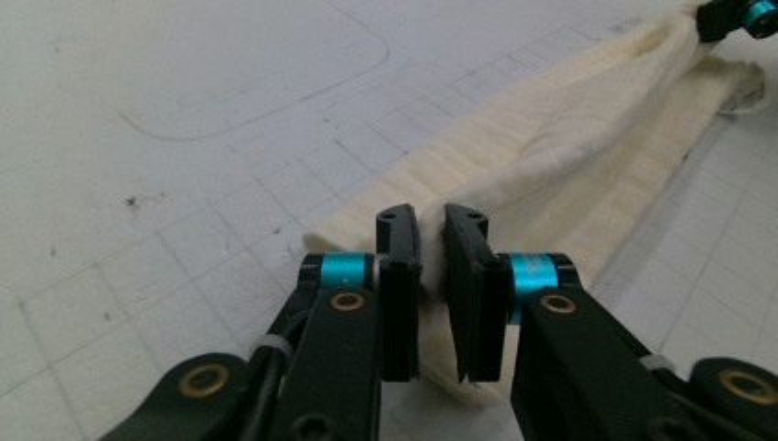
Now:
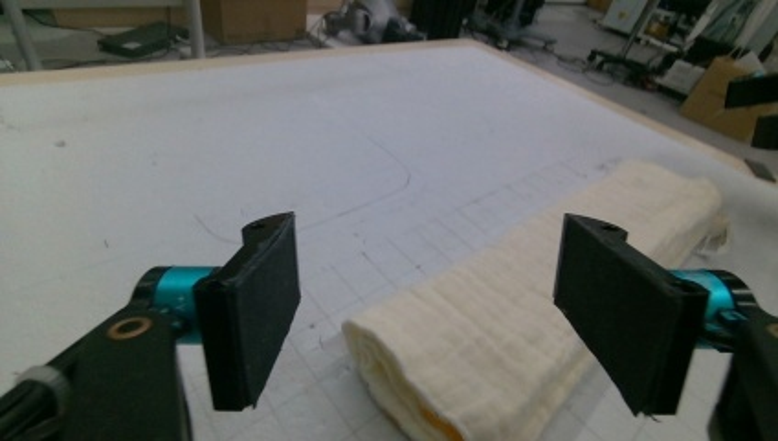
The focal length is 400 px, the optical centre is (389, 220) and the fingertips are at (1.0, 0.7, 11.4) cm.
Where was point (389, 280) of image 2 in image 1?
[370, 169]
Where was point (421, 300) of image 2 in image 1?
[396, 190]
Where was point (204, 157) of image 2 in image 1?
[125, 40]
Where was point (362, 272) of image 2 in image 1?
[336, 163]
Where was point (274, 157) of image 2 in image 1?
[217, 36]
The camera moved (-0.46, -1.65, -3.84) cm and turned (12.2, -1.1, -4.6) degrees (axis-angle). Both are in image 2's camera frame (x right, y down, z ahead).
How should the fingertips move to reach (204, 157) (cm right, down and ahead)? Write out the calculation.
Match in image 1: (125, 40)
Lens distortion: small
With the camera's turn undone = (125, 40) rotated by (-12.2, 1.1, 4.6) degrees = (165, 118)
Parallax in x = 165 − 204 = -39 px
Pixels from centre = 165 − 389 = -224 px
Depth = (focal length × move right − pixels from centre × move ahead) / parallax = (400 × (-0.46) − (-224) × (-3.84)) / (-39) = (-184 − 860.16) / (-39) = -1044.16 / (-39) = 26.8 cm
Right of the camera = (x − centre x) × depth / focal length = (204 − 389) × 26.8 / 400 = -12.4 cm
Down from the camera = (y − centre y) × depth / focal length = (157 − 220) × 26.8 / 400 = -4.2 cm
From the fingertips = (right, down, depth) − fingertips = (-12.4, -4.2, 26.8) − (1.0, 0.7, 11.4) = (-13.4, -4.9, 15.4) cm
If I closed now, would that point be between the fingertips? no
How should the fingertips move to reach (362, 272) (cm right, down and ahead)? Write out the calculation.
Match in image 1: (336, 163)
Lens distortion: small
With the camera's turn undone = (336, 163) rotated by (-12.2, 1.1, 4.6) degrees = (346, 245)
Parallax in y = 245 − 272 = -27 px
Pixels from centre = 245 − 220 = 25 px
Depth = (focal length × move down − pixels from centre × move ahead) / parallax = (400 × (-1.65) − 25 × (-3.84)) / (-27) = (-660 − (-96)) / (-27) = -564 / (-27) = 20.9 cm
Right of the camera = (x − centre x) × depth / focal length = (362 − 389) × 20.9 / 400 = -1.4 cm
Down from the camera = (y − centre y) × depth / focal length = (272 − 220) × 20.9 / 400 = 2.7 cm
From the fingertips = (right, down, depth) − fingertips = (-1.4, 2.7, 20.9) − (1.0, 0.7, 11.4) = (-2.4, 2.0, 9.5) cm
If I closed now, would that point be between the fingertips? no
